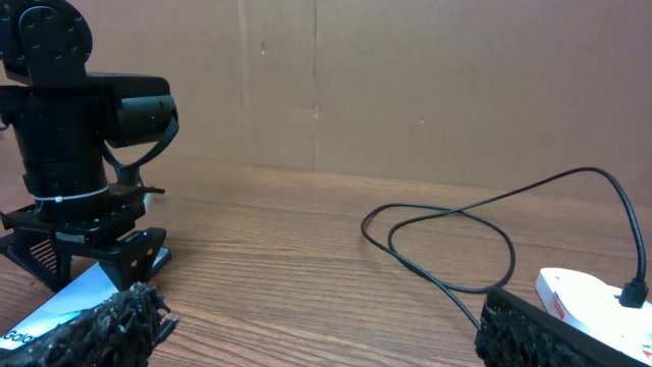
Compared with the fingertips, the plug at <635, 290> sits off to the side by 266 millimetres right.
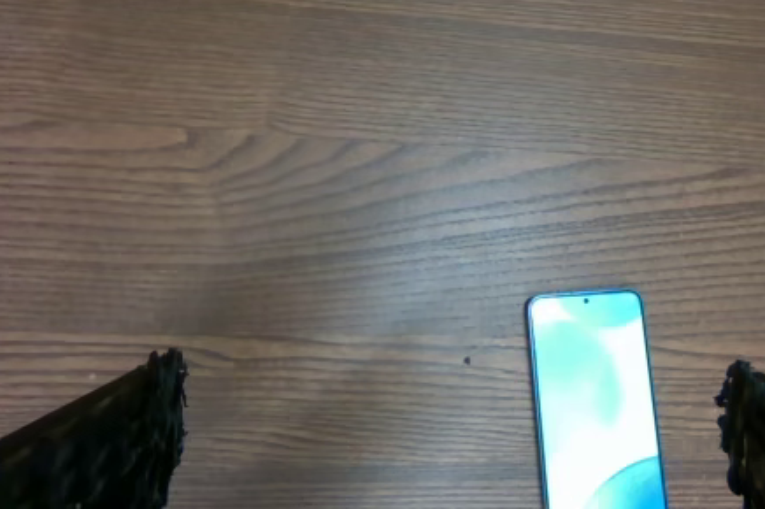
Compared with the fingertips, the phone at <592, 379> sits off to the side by 81 millimetres right.
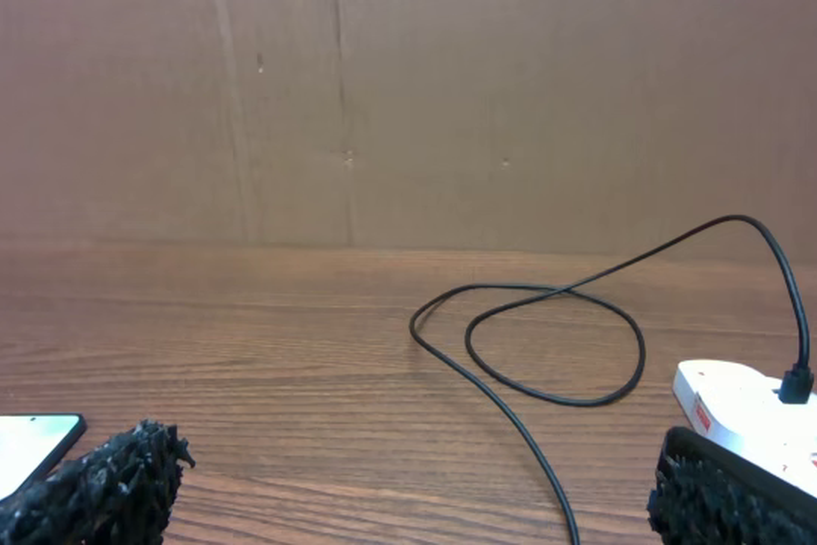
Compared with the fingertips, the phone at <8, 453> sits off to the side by 277 millimetres left.
